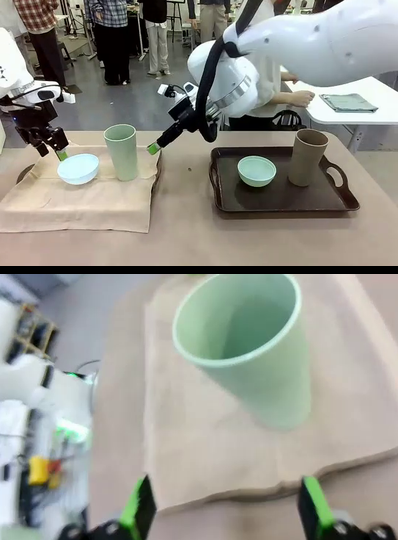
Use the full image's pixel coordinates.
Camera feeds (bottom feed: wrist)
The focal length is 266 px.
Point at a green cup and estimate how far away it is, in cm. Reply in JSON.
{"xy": [270, 386], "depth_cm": 17.4}
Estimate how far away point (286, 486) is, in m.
0.250
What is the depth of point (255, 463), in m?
0.267
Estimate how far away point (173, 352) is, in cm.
37.8
